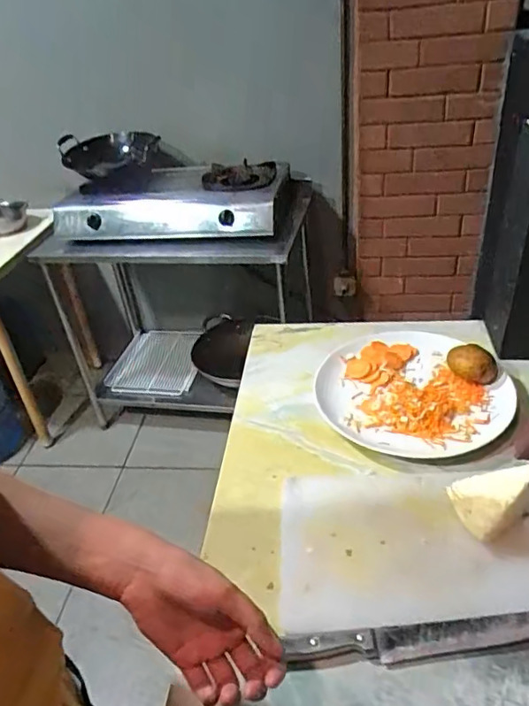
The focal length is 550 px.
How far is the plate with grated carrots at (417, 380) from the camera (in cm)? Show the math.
Edges: (314, 395), (517, 395)
Real size ≈ 28.9 cm
Apparent size = 517 - 314 = 203 px
Distance from the camera = focal length * real size / apparent size = 550 * 28.9 / 203 = 78.3 cm
